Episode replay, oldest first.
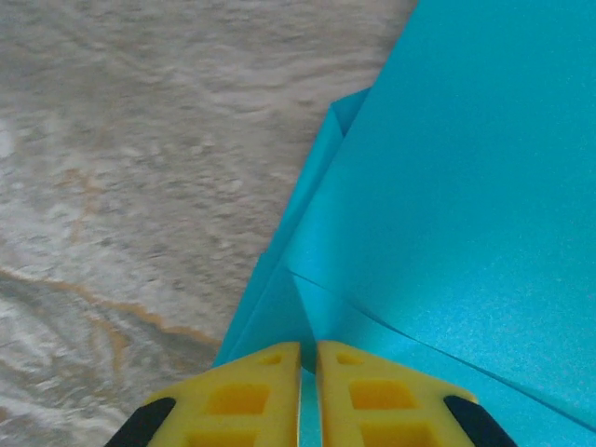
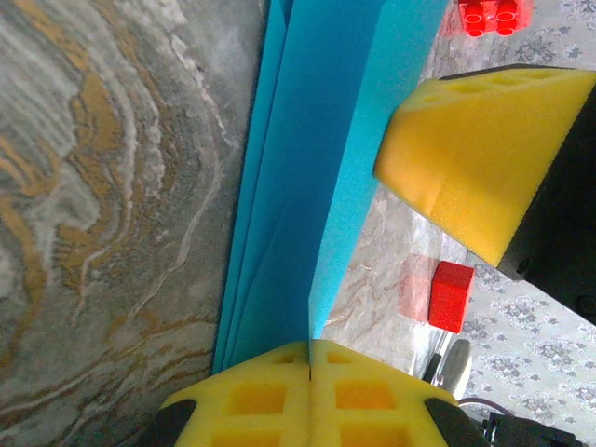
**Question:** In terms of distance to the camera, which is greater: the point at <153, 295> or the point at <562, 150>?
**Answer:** the point at <562, 150>

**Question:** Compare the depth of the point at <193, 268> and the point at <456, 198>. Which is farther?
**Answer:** the point at <456, 198>

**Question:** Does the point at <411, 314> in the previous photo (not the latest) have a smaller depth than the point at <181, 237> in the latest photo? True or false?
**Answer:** false

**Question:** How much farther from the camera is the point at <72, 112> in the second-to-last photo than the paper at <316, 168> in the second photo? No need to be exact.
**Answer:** 0.02 m

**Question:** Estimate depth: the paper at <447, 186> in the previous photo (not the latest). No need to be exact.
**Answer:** 0.08 m

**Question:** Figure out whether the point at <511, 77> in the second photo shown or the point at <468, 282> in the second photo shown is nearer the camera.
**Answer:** the point at <511, 77> in the second photo shown

